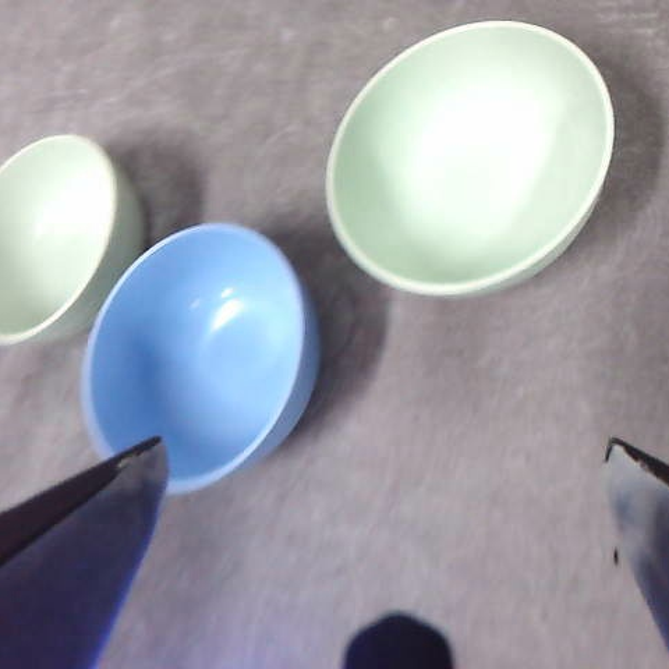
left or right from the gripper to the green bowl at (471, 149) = right
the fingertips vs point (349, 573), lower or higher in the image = higher
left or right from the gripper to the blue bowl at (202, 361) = left
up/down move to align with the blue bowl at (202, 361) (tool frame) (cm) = down by 8.1
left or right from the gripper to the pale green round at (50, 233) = left
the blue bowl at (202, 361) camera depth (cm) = 37.8
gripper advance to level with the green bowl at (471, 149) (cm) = 24.4
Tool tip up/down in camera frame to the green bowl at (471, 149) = up
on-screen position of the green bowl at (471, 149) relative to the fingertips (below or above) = above
